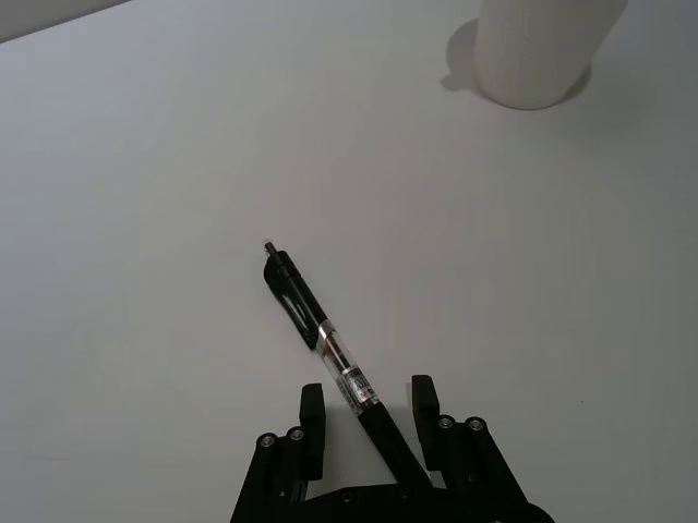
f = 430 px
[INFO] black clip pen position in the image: 326,344
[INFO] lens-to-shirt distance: shirt not found
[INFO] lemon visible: nope
